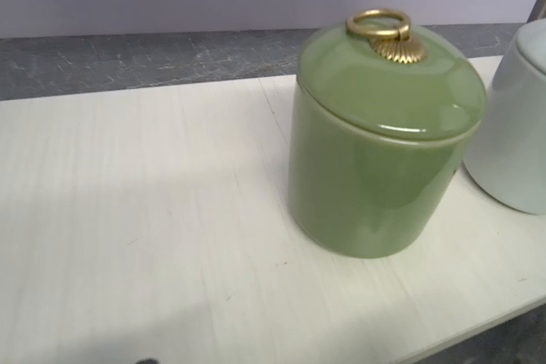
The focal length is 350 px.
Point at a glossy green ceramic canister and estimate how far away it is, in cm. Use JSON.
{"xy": [390, 94], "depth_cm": 12.0}
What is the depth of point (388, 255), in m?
0.17
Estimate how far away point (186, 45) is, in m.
0.40
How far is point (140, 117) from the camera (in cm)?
21.2
